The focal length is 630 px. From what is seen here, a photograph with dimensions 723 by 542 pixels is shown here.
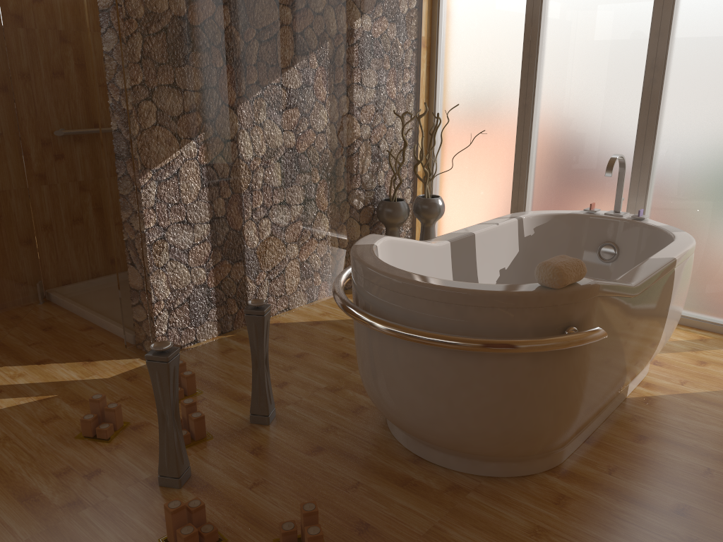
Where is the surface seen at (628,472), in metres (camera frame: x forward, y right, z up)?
(2.08, 0.89, -0.67)

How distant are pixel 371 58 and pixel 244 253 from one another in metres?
1.35

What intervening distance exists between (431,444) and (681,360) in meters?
1.52

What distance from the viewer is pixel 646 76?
10.4 feet

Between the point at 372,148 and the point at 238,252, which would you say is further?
the point at 372,148

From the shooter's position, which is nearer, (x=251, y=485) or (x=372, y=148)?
(x=251, y=485)

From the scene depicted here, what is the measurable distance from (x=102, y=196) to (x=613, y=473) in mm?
3186

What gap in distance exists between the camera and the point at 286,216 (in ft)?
10.8

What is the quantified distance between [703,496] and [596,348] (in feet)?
1.93

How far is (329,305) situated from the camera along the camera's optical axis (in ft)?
11.8

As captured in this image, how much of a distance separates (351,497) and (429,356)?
0.52 metres

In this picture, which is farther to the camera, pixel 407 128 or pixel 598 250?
pixel 407 128

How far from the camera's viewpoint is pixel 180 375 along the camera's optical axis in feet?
8.47

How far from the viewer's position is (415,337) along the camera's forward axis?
175 centimetres

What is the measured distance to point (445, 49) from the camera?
3.94 m

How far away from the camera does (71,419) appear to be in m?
2.39

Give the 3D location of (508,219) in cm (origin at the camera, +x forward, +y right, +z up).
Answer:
(302, 71, 25)

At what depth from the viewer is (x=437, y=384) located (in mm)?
1860

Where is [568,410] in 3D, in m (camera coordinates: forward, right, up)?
(1.91, 0.63, -0.43)

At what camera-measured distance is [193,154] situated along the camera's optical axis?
280 centimetres

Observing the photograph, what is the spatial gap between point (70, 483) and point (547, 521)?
1496 millimetres

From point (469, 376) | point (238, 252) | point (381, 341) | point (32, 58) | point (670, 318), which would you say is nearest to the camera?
point (469, 376)

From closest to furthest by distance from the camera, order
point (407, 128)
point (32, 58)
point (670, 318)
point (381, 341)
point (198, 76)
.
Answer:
1. point (381, 341)
2. point (670, 318)
3. point (198, 76)
4. point (32, 58)
5. point (407, 128)
